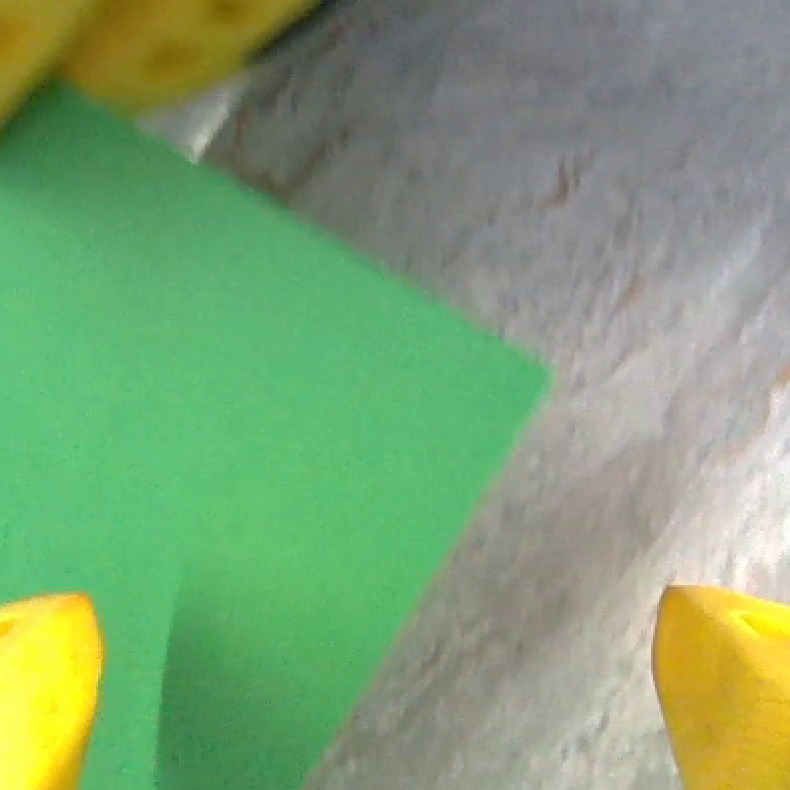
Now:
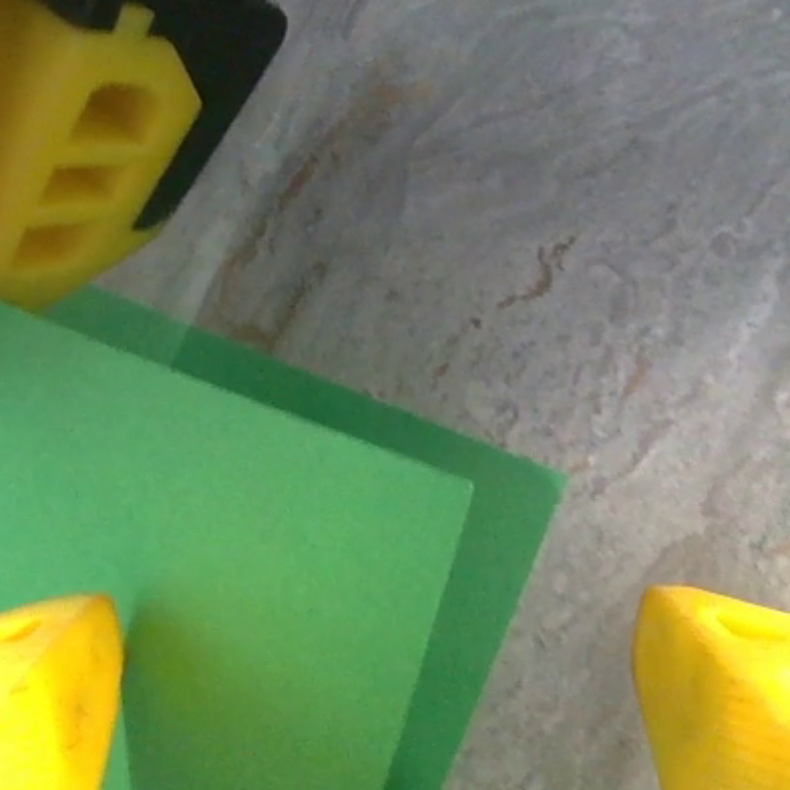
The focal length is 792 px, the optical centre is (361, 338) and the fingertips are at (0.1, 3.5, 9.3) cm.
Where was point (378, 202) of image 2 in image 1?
[412, 81]
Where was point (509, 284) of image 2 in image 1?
[527, 187]
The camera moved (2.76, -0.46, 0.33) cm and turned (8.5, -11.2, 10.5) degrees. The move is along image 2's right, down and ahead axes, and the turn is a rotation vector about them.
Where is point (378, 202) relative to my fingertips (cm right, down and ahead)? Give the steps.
Same point in image 1: (412, 81)
Lens distortion: small
Corrected for the turn = (412, 81) rotated by (-8.5, 11.2, -10.5) degrees = (529, 182)
Shift in x = 529 - 378 = 151 px
Pixels from centre = 529 - 361 = 168 px
Depth = (focal length * move right - pixels from centre * move ahead) / shift = (792 * 2.76 - 168 * 0.33) / 151 = (2185.92 - 55.44) / 151 = 2130.48 / 151 = 14.1 cm
Right of the camera = (x - centre x) * depth / focal length = (378 - 361) * 14.1 / 792 = 0.3 cm
Down from the camera = (y - centre y) * depth / focal length = (202 - 338) * 14.1 / 792 = -2.4 cm
From the fingertips = (right, down, depth) - fingertips = (0.3, -2.4, 14.1) - (0.1, 3.5, 9.3) = (0.2, -5.9, 4.8) cm
Between the fingers? no
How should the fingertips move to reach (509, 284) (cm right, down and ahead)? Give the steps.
Same point in image 1: (527, 187)
Lens distortion: small
Corrected for the turn = (527, 187) rotated by (-8.5, 11.2, -10.5) degrees = (670, 258)
Shift in x = 670 - 509 = 161 px
Pixels from centre = 670 - 361 = 309 px
Depth = (focal length * move right - pixels from centre * move ahead) / shift = (792 * 2.76 - 309 * 0.33) / 161 = (2185.92 - 101.97) / 161 = 2083.95 / 161 = 12.9 cm
Right of the camera = (x - centre x) * depth / focal length = (509 - 361) * 12.9 / 792 = 2.4 cm
Down from the camera = (y - centre y) * depth / focal length = (284 - 338) * 12.9 / 792 = -0.9 cm
From the fingertips = (right, down, depth) - fingertips = (2.4, -0.9, 12.9) - (0.1, 3.5, 9.3) = (2.3, -4.4, 3.6) cm
Between the fingers? no
